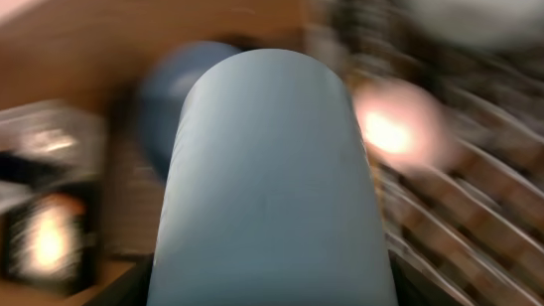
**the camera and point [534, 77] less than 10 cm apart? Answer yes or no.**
No

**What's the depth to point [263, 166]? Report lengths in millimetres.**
76 mm

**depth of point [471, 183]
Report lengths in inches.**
12.1 in

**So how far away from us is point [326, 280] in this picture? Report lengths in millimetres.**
62 mm

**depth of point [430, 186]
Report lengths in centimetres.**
32.3 cm

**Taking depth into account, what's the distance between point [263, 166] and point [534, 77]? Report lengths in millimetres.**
325 mm

